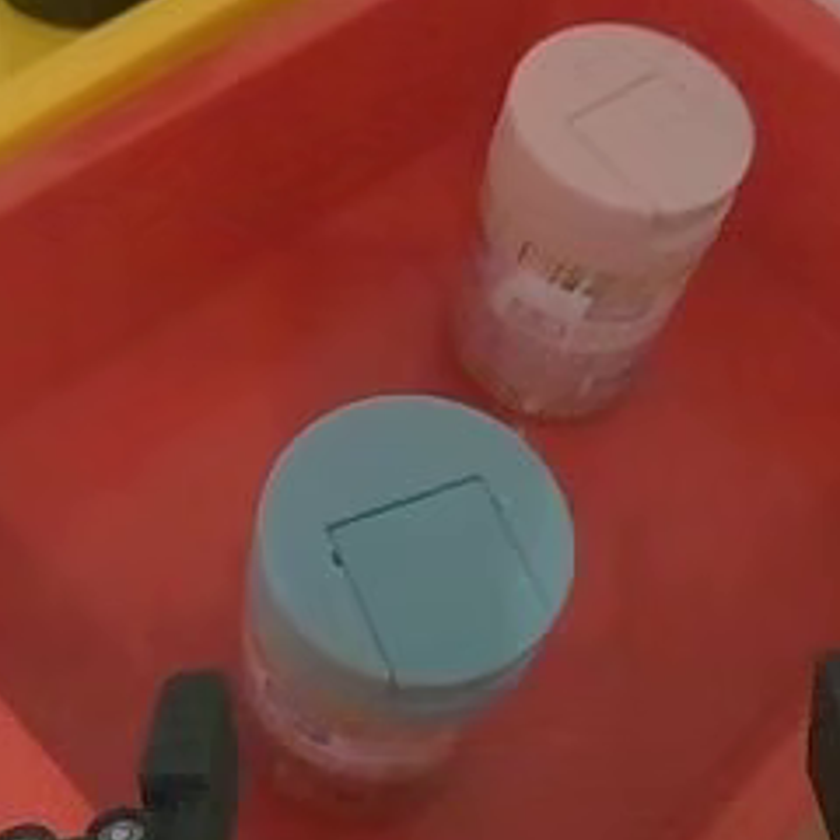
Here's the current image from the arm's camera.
| the blue-lidded jar span across | 48 millimetres |
| camera range to the blue-lidded jar | 204 millimetres |
